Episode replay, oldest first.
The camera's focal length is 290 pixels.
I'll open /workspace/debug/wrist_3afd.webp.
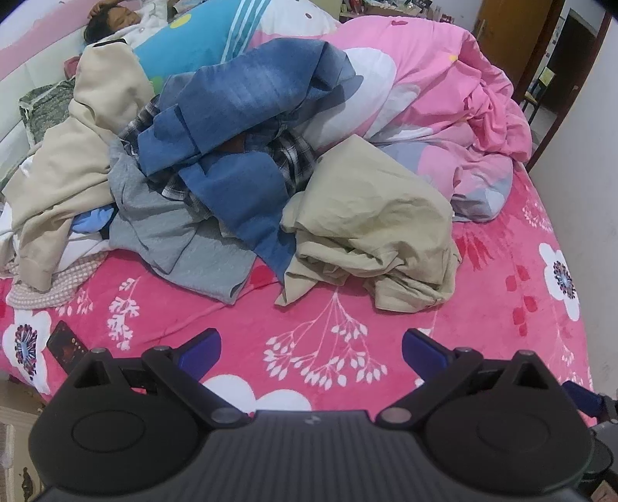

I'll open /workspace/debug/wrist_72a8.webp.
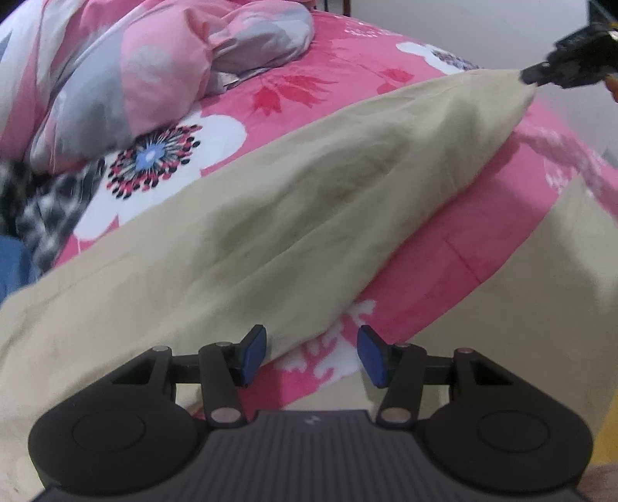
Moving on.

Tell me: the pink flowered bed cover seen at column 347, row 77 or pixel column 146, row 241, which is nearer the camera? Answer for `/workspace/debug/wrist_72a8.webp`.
Pixel column 146, row 241.
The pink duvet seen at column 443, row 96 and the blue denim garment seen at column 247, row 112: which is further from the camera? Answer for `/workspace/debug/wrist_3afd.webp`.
The pink duvet.
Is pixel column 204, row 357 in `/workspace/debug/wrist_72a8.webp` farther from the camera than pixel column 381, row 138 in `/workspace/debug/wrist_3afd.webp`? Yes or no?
No.
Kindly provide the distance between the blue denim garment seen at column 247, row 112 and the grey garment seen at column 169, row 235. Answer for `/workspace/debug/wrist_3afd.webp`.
Approximately 27.0cm.
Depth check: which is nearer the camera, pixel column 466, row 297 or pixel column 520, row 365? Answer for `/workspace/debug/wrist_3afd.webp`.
Pixel column 520, row 365.
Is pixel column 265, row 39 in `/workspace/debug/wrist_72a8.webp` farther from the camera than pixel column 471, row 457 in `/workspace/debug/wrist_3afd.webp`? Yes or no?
Yes.
